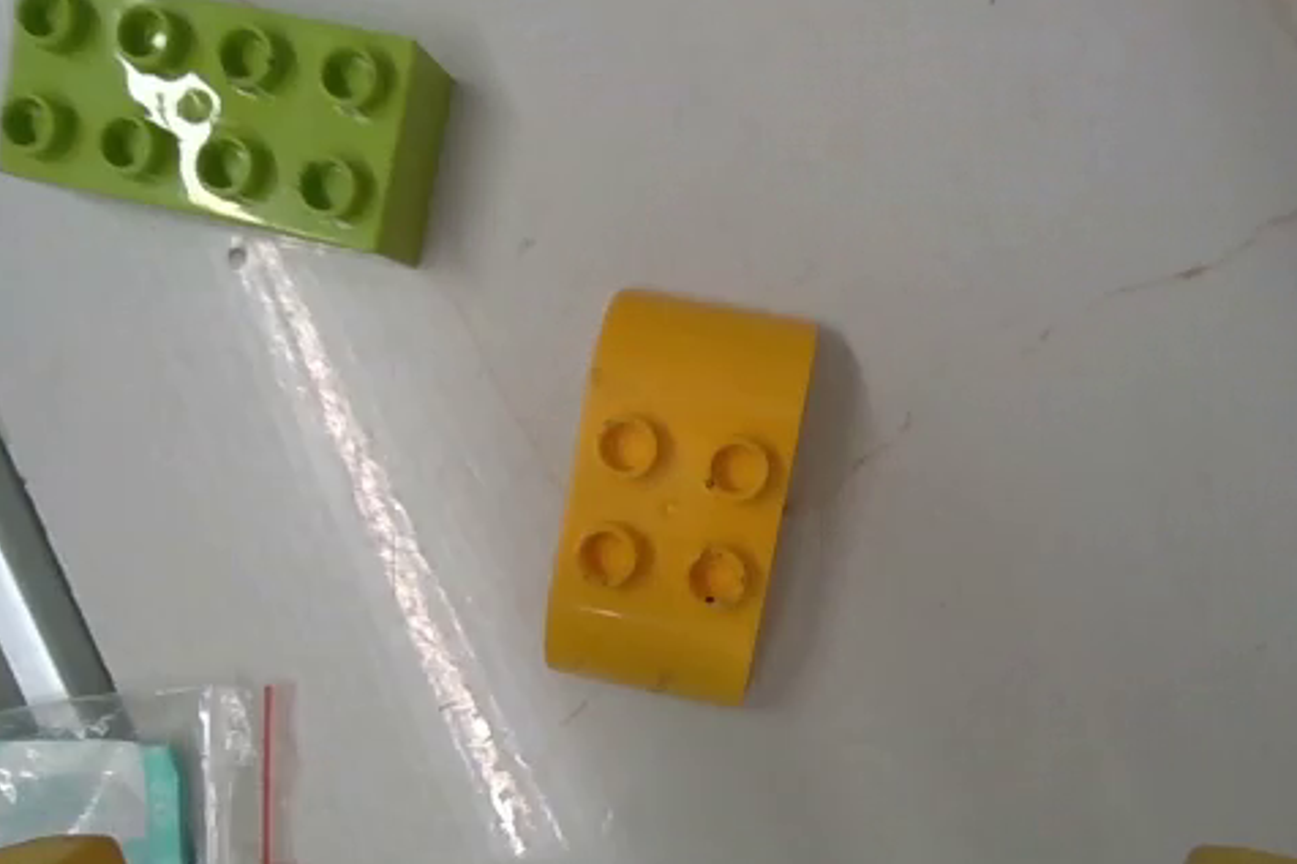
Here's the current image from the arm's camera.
Does a leftward nudge carry the plastic bag at (x=47, y=810) toward the centre or away from the centre of the image?
=> Away from the centre.
With x increasing rightward, is the step dx from the plastic bag at (x=47, y=810) to the image centre positive?
=> Yes.
